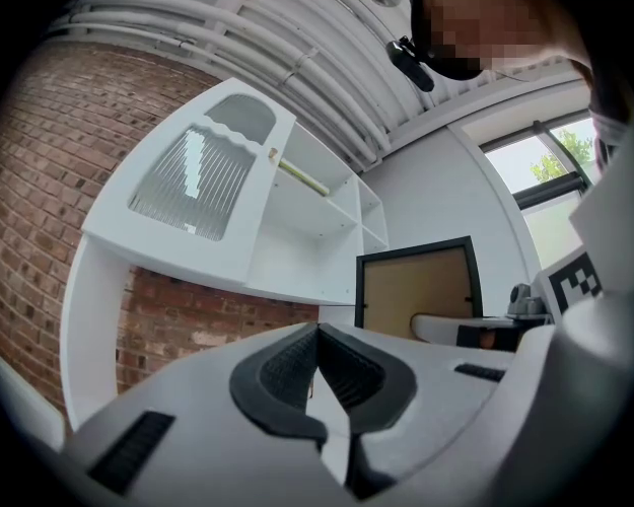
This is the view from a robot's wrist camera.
Question: What depth would a depth sensor at the camera report for the point at (x=280, y=189)?
Answer: Roughly 464 mm.

Question: closer to camera: the point at (x=348, y=224) or the point at (x=295, y=328)?
Answer: The point at (x=295, y=328).

Question: Which one is less deep in the scene, the point at (x=314, y=264) or the point at (x=371, y=272)?
Answer: The point at (x=371, y=272).

Question: The point at (x=245, y=326) or the point at (x=216, y=226): which one is nearer the camera?
Answer: The point at (x=216, y=226).

